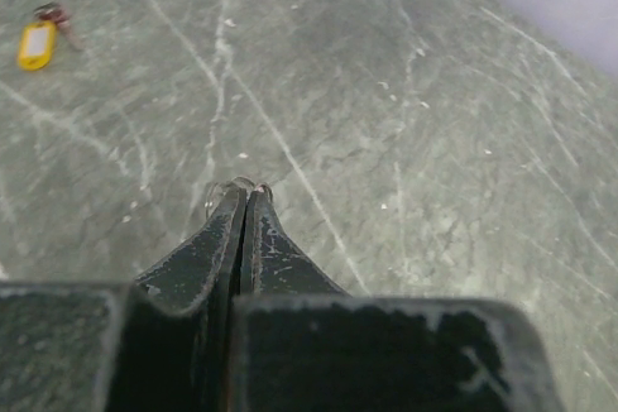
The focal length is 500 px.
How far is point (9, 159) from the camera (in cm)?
29.5
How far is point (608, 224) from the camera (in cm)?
42.0
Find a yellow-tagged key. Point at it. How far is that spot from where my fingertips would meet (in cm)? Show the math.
Where the fingertips would meet: at (274, 207), depth ≈ 14.9 cm
Yellow-tagged key: at (37, 43), depth ≈ 34.6 cm
Forward = object depth - fingertip depth = 34.6 - 14.9 = 19.7 cm
Right of the fingertips ≈ -16.5 cm
Down from the fingertips ≈ -9.0 cm
Straight-line distance = √(forward² + right² + down²) = √(19.7² + (-16.5)² + (-9.0)²) = 27.2 cm
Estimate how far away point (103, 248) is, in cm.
28.0
